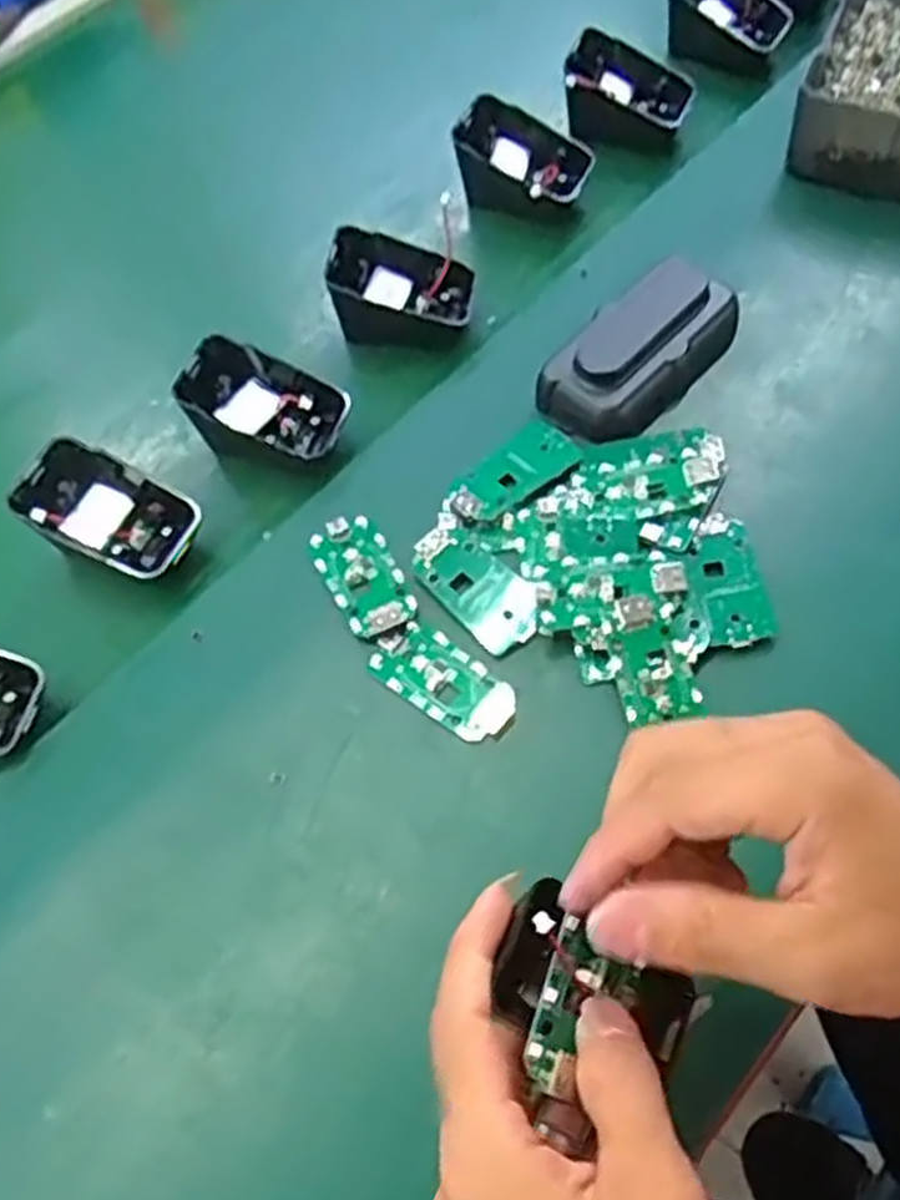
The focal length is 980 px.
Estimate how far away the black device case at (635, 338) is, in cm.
46.2
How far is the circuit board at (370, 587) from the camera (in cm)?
42.2
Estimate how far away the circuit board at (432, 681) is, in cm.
40.2
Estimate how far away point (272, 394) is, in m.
0.436
